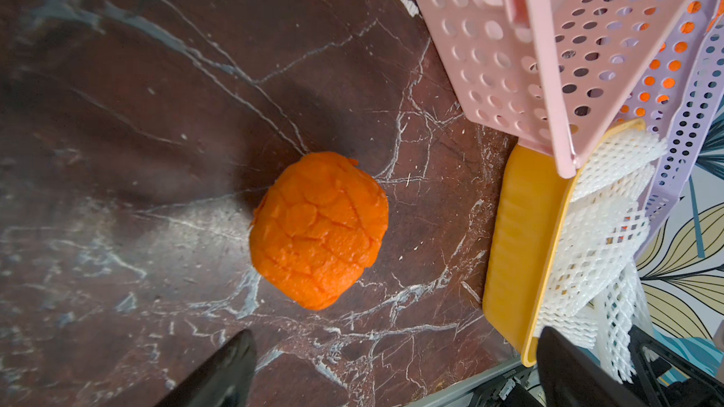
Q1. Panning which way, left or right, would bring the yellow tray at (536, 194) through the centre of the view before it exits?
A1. Right

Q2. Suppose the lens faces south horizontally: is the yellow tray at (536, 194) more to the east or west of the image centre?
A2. West

